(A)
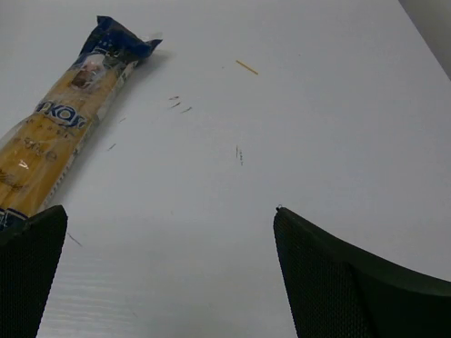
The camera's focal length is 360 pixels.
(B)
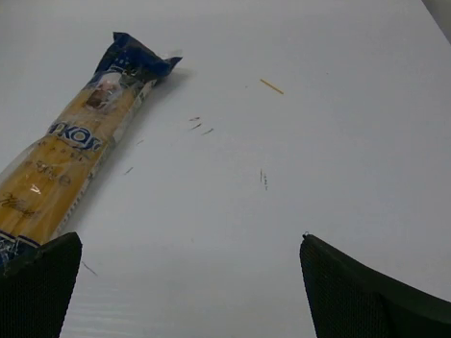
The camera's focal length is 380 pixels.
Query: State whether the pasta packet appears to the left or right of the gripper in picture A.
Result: Left.
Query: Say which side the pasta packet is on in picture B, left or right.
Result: Left.
